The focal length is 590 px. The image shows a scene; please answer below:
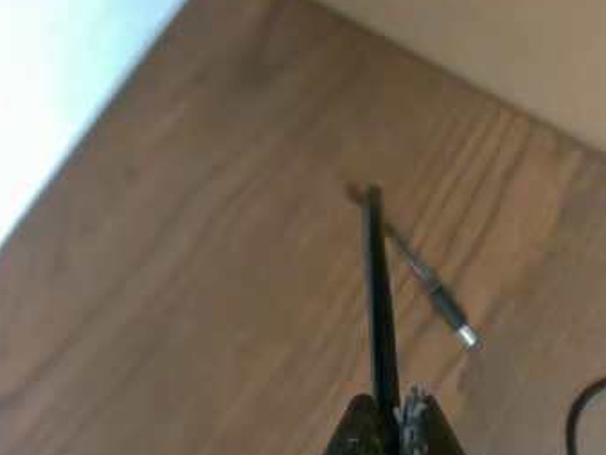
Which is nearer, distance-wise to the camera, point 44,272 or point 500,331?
point 500,331

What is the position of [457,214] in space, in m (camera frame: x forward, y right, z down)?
(0.376, 0.103, -0.008)

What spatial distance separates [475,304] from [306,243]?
0.121 metres

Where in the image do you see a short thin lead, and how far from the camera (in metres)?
[437, 303], 0.364 metres

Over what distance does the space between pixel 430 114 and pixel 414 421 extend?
13.50 inches

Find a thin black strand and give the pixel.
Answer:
(380, 297)

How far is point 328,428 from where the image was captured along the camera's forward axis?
36.7 centimetres

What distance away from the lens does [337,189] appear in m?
0.406

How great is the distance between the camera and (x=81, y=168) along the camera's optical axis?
1.554 feet

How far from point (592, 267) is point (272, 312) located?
209 mm

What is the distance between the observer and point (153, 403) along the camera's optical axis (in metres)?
0.407

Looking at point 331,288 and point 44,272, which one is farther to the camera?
point 44,272

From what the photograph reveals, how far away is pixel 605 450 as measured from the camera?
1.034ft

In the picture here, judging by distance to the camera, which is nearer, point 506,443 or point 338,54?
point 506,443

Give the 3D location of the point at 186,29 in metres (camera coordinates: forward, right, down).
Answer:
(0.479, -0.090, -0.156)

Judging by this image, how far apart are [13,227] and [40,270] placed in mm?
45

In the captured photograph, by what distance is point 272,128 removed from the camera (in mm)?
434

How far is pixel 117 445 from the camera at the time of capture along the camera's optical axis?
0.407 m

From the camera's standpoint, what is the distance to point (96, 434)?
414 millimetres
